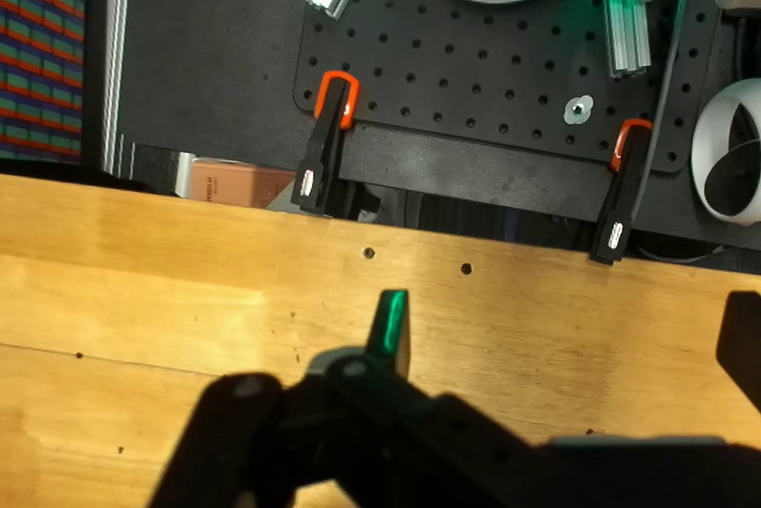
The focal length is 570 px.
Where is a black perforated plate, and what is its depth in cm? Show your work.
Location: (471, 69)
Opposite edges: (296, 80), (661, 80)
Size in the image = 661 - 296 = 365 px
Actual size: about 28.6 cm
Depth = focal length * actual size / size in the image = 570 * 28.6 / 365 = 44.7 cm
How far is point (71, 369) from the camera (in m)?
0.51
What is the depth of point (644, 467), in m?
0.09
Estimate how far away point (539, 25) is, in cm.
44.1
